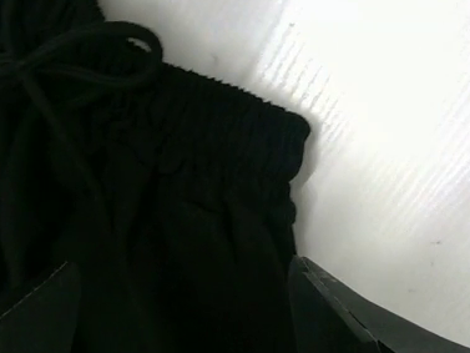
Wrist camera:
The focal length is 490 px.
<question>Does pushing the gripper 4 cm ahead make its fingertips overshoot the tied drawstring at [50, 65]?
[A] Yes [B] No</question>
<answer>[B]</answer>
<question>Hey, is the tied drawstring at [50, 65] off to the right of your fingertips?
[A] Yes [B] No</question>
<answer>[B]</answer>
<question>Getting the tied drawstring at [50, 65] to the elastic waistband at [211, 126] means moving it which way on screen, right or left?
[A] left [B] right</question>
<answer>[B]</answer>
<question>To place the elastic waistband at [211, 126] at the tied drawstring at [50, 65], would a person move it down or up in the picture?
[A] down [B] up</question>
<answer>[B]</answer>
